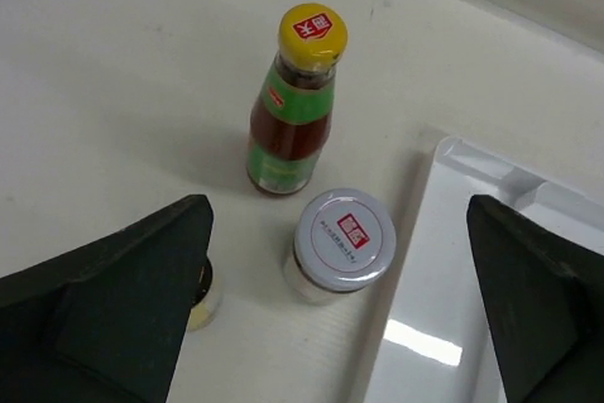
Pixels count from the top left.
Along the camera's viewing axis, the short white-lidded jar located at (344, 245) is 11.5 in out.
Counting only the direction the gripper points, the white divided tray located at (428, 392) is ahead of the jaw tips by 0.4 in.
The distance from the camera to the red sauce bottle is 11.0 in.
The TCP must translate sideways to align with the yellow cap, by 0.5 in left.
